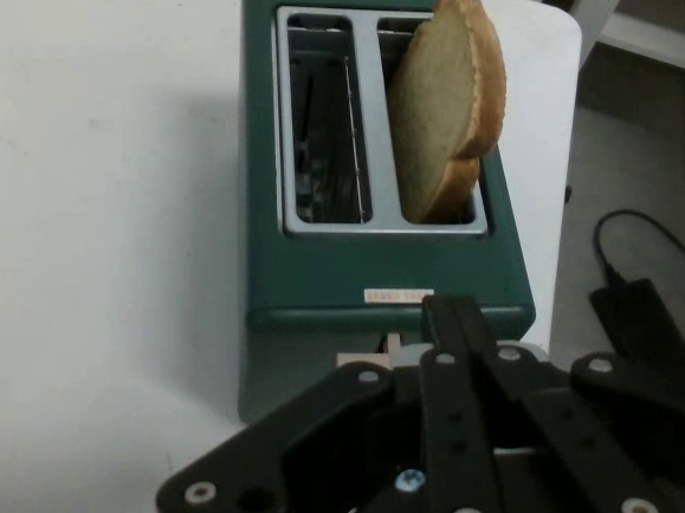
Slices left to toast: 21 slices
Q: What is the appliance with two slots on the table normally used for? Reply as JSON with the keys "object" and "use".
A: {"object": "toaster", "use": "browning slices of bread with heat"}
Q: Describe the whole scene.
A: A dark green toaster with a silver top panel sits on a white table, with bread sticking out of its right slot and the left slot empty. Black gripper parts with visible screws reach in from the bottom of the view. Off to the right, beyond the table, there is a black box-shaped item with a cable.
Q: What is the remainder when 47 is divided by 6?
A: The remainder is 5, because 6 times 7 is 42 and 47 minus 42 is 5.
Q: How far back from the lens is the spot at pixel (4, 332) in cm?
A: 43.7
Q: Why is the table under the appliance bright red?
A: It isn't red; the table is white.
Q: Which one is farther, camera-wise: the toaster at (310, 276) or the spot at pixel (225, 232)?
A: spot at pixel (225, 232)
Q: Report the depth value at the spot at pixel (40, 370). (Unit: cm)
A: 42.9
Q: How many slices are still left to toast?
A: 21 slices
Q: The spot at pixel (527, 495) — depth in cm?
A: 10.8
